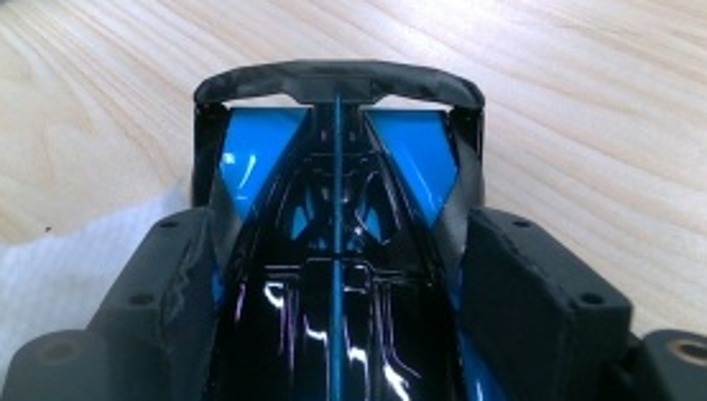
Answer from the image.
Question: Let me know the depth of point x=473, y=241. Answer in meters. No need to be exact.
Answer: about 0.09 meters

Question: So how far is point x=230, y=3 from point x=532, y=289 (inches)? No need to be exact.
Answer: about 7 inches

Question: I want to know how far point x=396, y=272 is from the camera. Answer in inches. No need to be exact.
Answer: about 4 inches

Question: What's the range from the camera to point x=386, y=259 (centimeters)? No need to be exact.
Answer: about 9 centimeters

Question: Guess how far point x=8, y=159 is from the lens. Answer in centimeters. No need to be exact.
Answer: about 16 centimeters

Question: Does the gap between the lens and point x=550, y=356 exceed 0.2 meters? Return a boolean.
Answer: false

